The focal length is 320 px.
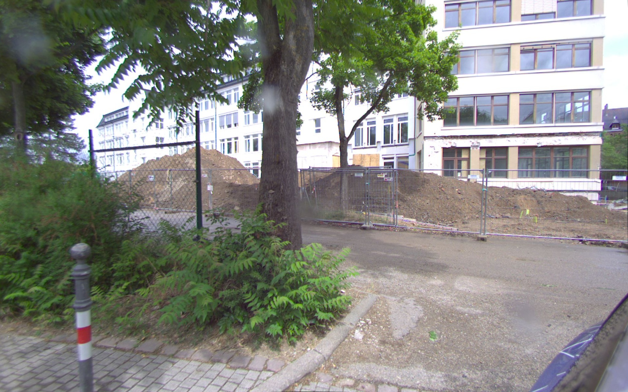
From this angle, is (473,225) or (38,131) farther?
(38,131)

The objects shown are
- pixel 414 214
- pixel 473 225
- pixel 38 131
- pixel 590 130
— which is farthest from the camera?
pixel 590 130

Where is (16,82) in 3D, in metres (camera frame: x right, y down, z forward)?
(-5.46, -1.96, 6.05)

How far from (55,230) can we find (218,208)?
1.84 meters

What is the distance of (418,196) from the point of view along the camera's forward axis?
15.1 m

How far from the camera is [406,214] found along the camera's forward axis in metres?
14.0

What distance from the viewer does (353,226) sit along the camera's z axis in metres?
11.3

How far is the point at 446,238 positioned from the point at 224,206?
7594 millimetres

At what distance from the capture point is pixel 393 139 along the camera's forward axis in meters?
35.3

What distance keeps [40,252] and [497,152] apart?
2990cm

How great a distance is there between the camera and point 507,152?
27940 mm

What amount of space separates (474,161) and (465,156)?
0.81 metres

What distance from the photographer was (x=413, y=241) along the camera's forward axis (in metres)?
8.91

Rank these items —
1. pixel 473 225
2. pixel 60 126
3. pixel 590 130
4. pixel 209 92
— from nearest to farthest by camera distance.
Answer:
pixel 209 92 < pixel 473 225 < pixel 590 130 < pixel 60 126

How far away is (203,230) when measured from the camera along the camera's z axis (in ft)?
13.3

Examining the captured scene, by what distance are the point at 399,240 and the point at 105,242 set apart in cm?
710

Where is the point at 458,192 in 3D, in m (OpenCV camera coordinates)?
(7.28, 0.03, 15.89)

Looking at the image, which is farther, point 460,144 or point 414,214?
point 460,144

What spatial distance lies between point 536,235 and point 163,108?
452 inches

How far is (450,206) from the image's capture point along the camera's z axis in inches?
576

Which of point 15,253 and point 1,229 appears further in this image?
point 15,253

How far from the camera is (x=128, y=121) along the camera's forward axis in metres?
70.0

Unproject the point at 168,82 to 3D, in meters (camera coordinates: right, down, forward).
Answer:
(-1.12, -0.84, 2.58)
